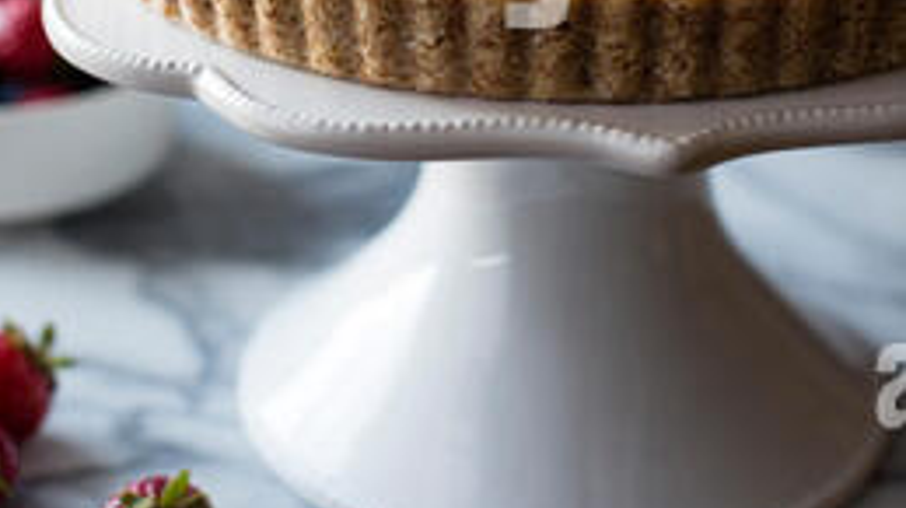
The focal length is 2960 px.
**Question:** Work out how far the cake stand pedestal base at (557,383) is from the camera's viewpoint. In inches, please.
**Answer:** 30.0

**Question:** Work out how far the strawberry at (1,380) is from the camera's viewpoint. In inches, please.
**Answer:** 30.3

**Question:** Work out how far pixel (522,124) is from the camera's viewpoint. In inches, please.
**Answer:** 27.1

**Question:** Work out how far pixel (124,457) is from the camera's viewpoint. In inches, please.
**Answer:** 30.7

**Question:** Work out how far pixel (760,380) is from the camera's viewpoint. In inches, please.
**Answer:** 30.5

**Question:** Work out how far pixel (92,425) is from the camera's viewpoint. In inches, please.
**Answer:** 31.2

